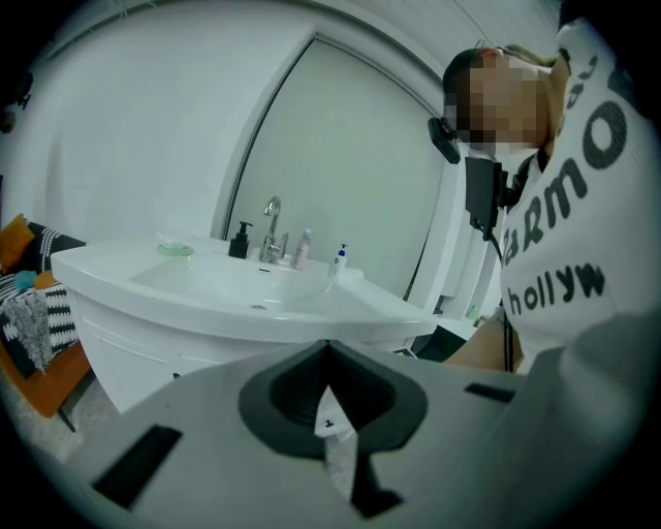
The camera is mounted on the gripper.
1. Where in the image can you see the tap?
<272, 222>
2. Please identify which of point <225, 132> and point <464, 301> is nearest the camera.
Point <225, 132>, it seems.
